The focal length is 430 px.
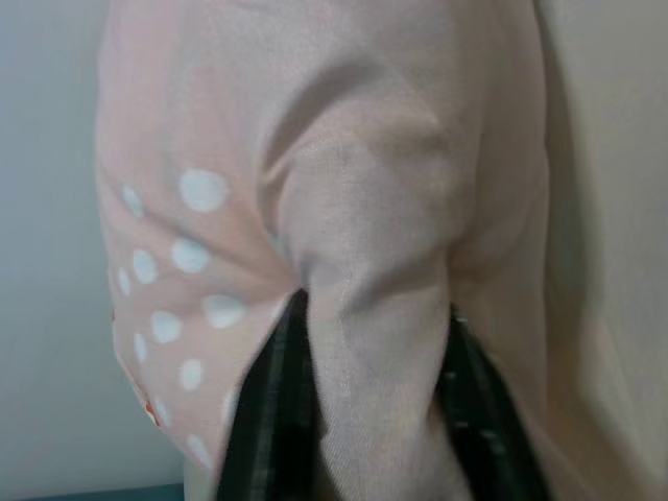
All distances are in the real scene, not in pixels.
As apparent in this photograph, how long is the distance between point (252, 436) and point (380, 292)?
3.2 centimetres

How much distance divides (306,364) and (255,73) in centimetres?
6.1

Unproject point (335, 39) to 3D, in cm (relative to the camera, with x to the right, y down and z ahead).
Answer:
(0.0, -4.0, 8.0)

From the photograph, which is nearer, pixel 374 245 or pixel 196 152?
pixel 374 245

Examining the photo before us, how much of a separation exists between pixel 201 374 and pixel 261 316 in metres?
0.035

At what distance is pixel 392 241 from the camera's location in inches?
2.97

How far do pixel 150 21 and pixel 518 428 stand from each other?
144mm

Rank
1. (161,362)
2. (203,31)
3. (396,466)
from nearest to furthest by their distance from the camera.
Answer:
(396,466) < (203,31) < (161,362)

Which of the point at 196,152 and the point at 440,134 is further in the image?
the point at 196,152

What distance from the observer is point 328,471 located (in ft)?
0.228

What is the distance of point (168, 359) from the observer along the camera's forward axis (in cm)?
15.1

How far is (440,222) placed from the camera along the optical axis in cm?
8.1

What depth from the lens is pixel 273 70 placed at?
8.7 cm

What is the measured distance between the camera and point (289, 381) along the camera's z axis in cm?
7.3

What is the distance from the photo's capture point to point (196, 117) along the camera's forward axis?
114 mm

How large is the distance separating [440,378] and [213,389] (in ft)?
0.278

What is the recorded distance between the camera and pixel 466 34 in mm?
90

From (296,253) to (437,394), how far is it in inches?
1.47

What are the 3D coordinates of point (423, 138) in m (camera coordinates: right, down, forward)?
(0.016, -0.021, 0.082)

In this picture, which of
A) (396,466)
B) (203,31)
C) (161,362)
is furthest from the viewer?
(161,362)

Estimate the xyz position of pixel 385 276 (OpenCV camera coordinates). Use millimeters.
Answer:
(8, 5, 75)

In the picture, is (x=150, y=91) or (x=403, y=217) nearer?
(x=403, y=217)

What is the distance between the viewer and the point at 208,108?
0.359 ft
